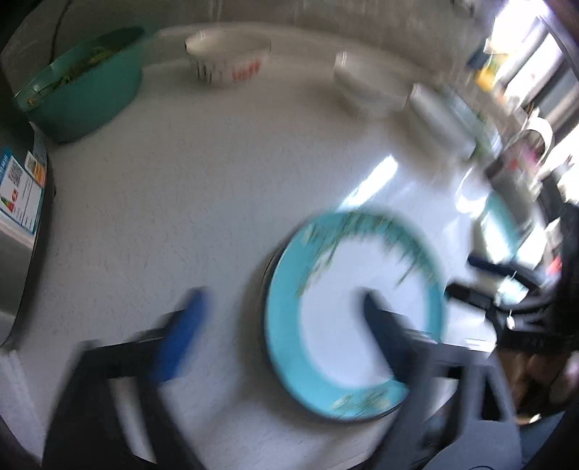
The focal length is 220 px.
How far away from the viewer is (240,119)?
0.718 ft

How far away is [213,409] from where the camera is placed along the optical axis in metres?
0.125

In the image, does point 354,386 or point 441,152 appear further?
point 441,152

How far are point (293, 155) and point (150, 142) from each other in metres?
0.152

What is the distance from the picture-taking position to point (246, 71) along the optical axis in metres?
0.225

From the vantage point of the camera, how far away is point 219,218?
18.0 centimetres

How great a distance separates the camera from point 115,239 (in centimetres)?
14.8

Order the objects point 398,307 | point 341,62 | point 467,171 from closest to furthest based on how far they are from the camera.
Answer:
point 398,307 < point 341,62 < point 467,171

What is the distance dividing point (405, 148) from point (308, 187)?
0.193 meters

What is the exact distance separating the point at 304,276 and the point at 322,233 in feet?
0.129

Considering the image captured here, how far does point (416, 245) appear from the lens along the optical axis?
207 mm

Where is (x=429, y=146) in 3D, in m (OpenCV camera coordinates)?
(0.242, -0.152, 0.303)

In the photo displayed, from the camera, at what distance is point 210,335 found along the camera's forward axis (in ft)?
0.483

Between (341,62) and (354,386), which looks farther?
(341,62)

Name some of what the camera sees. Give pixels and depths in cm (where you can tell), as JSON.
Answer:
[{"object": "steel appliance", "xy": [22, 188]}, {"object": "green bowl", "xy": [84, 93]}, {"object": "turquoise-rimmed plate", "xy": [325, 326], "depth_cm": 17.3}]

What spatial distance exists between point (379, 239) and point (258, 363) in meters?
0.157

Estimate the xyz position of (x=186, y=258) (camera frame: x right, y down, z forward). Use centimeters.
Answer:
(-7.9, 1.8, 16.2)

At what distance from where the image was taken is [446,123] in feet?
1.047
